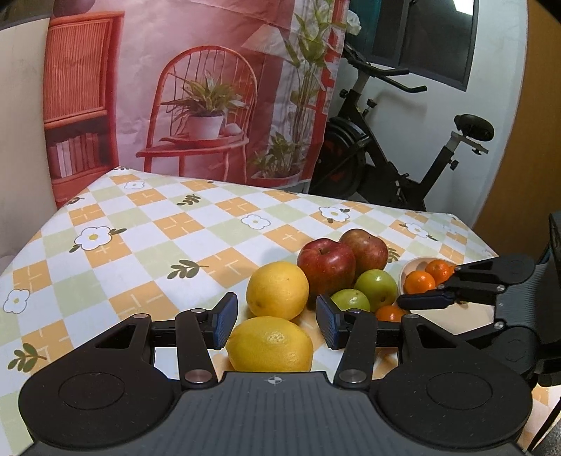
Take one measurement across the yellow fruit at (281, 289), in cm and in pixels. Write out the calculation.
True span ≈ 5.5 cm
Endpoints: (247, 286), (308, 293)
Apparent span = √((308 - 247)² + (293 - 286)²) = 61 px
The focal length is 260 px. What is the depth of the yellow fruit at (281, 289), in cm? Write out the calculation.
Distance = focal length · true span / apparent span = 260 · 5.5 / 61 = 23.4 cm
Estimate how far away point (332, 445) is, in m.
0.037
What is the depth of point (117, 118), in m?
0.585
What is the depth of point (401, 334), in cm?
8.5
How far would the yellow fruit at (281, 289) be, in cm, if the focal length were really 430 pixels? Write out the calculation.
Distance = focal length · true span / apparent span = 430 · 5.5 / 61 = 38.8 cm
